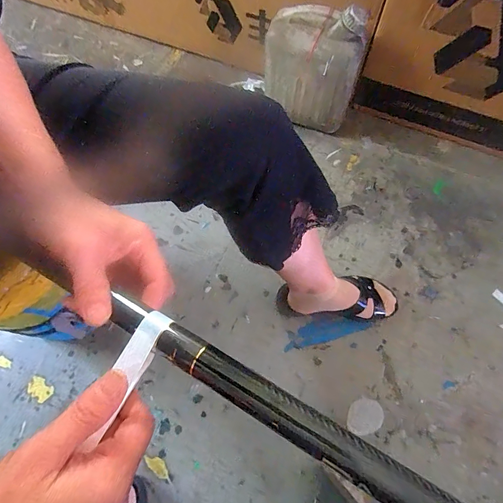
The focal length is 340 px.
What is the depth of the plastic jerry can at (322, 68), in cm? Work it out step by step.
Edge pixels: (318, 5), (318, 131)
Actual size ≈ 28.8 cm
Apparent size = 131 − 5 = 126 px
Distance = focal length × actual size ÷ apparent size = 340 × 28.8 ÷ 126 = 77.7 cm
